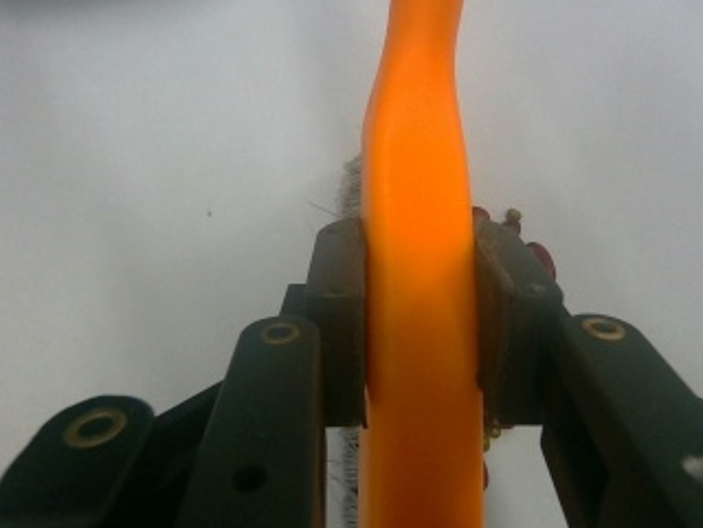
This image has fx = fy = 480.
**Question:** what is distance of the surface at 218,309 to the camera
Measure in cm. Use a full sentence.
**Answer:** The surface at 218,309 appears at a camera distance of 16.7 cm.

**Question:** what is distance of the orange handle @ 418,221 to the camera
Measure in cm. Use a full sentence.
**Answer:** The orange handle @ 418,221 appears at a camera distance of 8.2 cm.

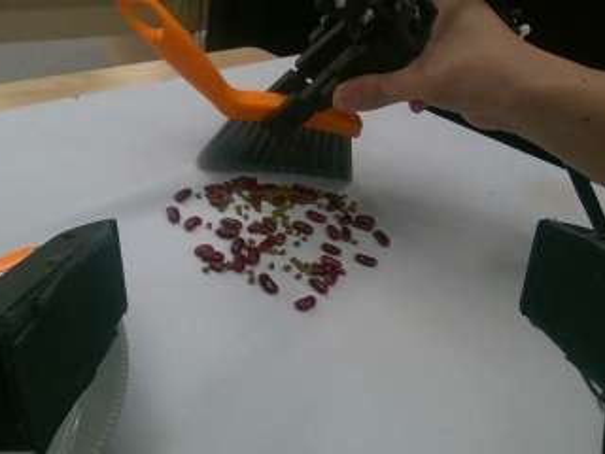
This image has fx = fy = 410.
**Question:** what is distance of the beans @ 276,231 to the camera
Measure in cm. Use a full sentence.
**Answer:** The beans @ 276,231 appears at a camera distance of 31.0 cm.

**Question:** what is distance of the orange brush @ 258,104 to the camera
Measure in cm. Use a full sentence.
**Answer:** The orange brush @ 258,104 appears at a camera distance of 30.9 cm.

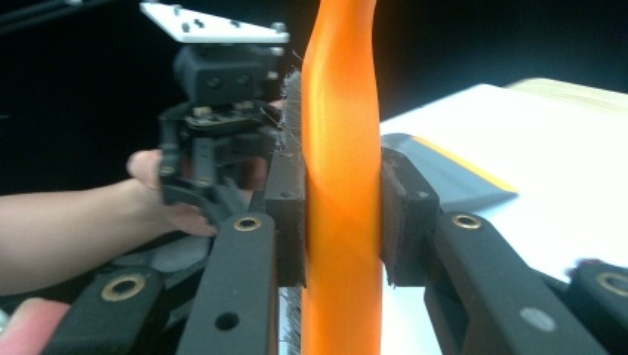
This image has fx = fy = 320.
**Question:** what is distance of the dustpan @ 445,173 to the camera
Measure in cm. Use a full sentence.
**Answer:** The dustpan @ 445,173 appears at a camera distance of 37.0 cm.

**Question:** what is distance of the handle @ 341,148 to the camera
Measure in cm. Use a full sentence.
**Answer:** The handle @ 341,148 appears at a camera distance of 7.8 cm.

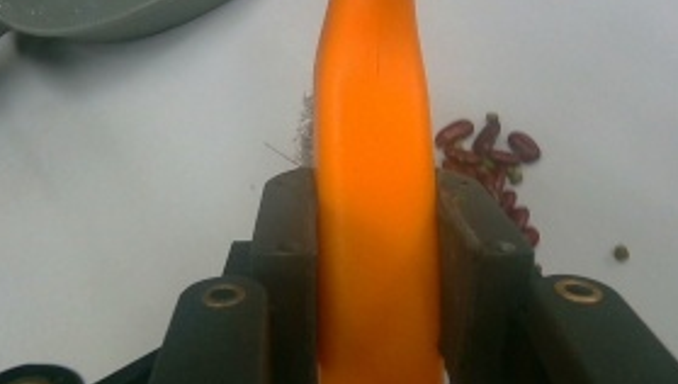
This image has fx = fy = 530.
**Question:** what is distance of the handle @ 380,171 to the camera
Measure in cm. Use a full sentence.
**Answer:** The handle @ 380,171 appears at a camera distance of 8.1 cm.

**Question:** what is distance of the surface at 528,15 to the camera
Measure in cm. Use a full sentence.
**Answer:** The surface at 528,15 appears at a camera distance of 24.5 cm.

